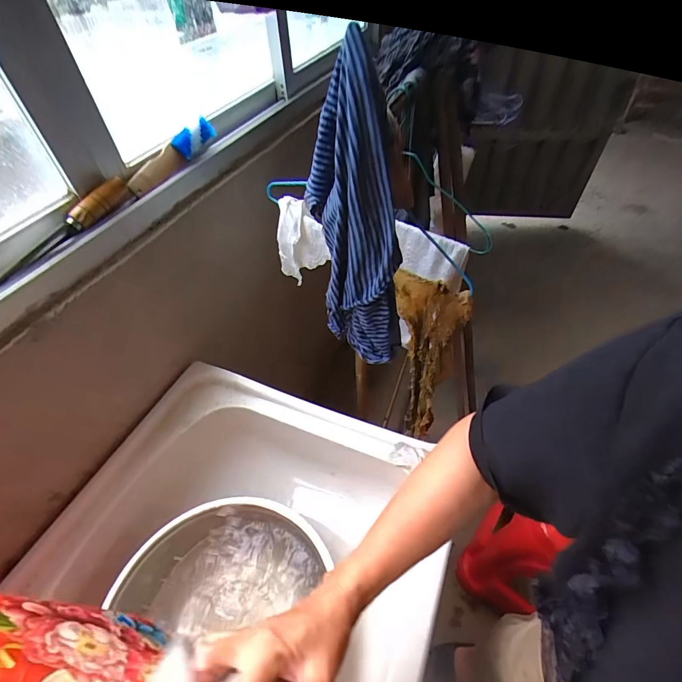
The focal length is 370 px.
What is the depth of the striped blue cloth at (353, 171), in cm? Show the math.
Opposite edges: (353, 21), (385, 363)
Real span: about 44.3 cm
Span in pixels = sqrt((385 - 353)^2 + (363 - 21)^2) = 343 px
Depth = focal length * real span / span in pixels = 370 * 44.3 / 343 = 47.8 cm
